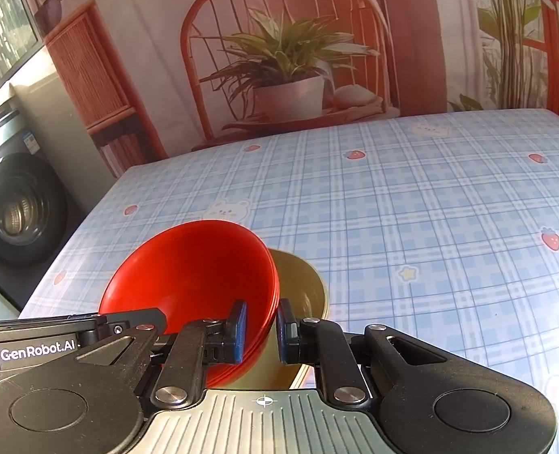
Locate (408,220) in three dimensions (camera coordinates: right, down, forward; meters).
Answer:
(0.132, -0.007, 0.287)

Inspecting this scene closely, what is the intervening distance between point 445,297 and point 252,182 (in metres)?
0.30

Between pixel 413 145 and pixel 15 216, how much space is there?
1461mm

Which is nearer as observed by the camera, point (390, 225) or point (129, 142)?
point (390, 225)

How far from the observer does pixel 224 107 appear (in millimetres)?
612

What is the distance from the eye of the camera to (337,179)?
37.3cm

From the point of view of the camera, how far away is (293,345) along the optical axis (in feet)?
0.30

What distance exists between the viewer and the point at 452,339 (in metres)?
0.19

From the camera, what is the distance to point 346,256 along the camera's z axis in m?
0.27

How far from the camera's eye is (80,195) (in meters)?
1.27

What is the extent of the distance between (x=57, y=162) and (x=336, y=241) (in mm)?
1435

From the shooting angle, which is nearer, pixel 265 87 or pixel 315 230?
pixel 315 230

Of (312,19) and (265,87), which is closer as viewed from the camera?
(312,19)

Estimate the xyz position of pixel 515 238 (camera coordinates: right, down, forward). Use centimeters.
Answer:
(23.0, 1.0, 22.8)

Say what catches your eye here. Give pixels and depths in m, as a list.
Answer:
- washing machine (16,207): 0.955 m

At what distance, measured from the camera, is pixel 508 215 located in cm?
24.9

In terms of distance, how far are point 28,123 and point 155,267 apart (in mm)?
1454

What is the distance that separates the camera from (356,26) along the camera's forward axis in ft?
1.54
